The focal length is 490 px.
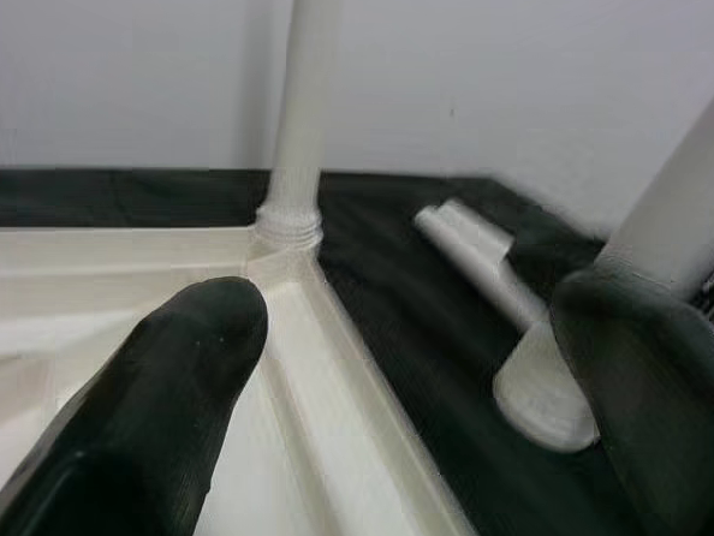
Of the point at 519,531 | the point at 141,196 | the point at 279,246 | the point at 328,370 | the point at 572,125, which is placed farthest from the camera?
the point at 572,125

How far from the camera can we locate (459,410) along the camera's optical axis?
0.987 ft

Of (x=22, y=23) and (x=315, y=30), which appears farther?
(x=22, y=23)

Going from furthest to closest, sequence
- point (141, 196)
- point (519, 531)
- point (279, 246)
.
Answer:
1. point (141, 196)
2. point (279, 246)
3. point (519, 531)

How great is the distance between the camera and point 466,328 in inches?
14.96

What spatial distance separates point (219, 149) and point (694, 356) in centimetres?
49.9

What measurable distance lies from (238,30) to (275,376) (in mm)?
338

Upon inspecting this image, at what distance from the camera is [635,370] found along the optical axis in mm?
72

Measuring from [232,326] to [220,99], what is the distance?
44.9 cm

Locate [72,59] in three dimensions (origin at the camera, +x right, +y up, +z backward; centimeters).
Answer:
(-23.3, 17.1, -40.2)

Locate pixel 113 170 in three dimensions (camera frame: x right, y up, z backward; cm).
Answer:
(-23.3, 9.4, -47.1)

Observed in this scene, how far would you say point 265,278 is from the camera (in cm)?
35.2

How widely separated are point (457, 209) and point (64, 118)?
1.273 feet

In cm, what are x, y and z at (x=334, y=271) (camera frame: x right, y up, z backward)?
(-1.8, -0.2, -41.3)

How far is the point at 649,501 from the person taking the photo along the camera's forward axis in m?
0.069

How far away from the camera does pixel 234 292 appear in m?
0.091

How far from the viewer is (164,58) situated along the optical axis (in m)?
0.435

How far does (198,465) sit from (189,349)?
0.016 meters

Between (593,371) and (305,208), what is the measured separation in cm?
29.7

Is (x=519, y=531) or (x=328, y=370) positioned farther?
(x=328, y=370)

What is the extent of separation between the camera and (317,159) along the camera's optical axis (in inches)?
13.77

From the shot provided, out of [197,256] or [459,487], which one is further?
[197,256]

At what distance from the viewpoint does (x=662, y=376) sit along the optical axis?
0.067m
